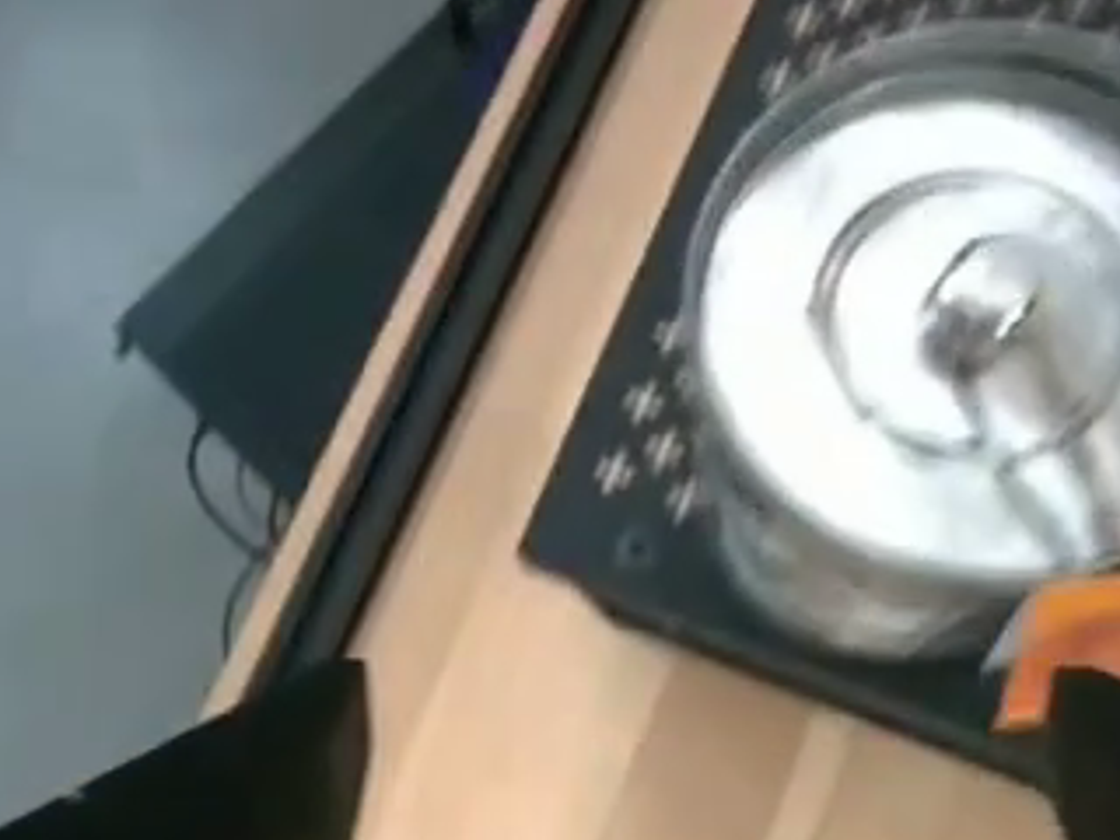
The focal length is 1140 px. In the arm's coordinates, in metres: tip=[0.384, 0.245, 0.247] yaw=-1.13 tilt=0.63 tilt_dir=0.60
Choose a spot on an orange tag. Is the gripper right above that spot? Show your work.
Orange tag: pixel (1114, 624)
Where the gripper would land: (727, 797)
Gap right in the picture ≈ 0.051 m
Gap up in the picture ≈ 0.015 m
Picture right, in the arm's axes = (cos(yaw), sin(yaw)) = (cos(-1.13), sin(-1.13)) = (0.427, -0.904)
Picture up, in the arm's axes = (-sin(yaw), cos(yaw)) = (0.904, 0.427)
Move = gap right · picture right + gap up · picture up = 0.051 · (0.427, -0.904) + 0.015 · (0.904, 0.427) = (0.035, -0.040) m
Target = tip + move = (0.384, 0.245) + (0.035, -0.040) = (0.419, 0.205) m
Distance to move = √(0.035² + (-0.040)²) = 0.053 m
Lined up (within 0.02 m)? 0.053 ≥ 0.02, so no
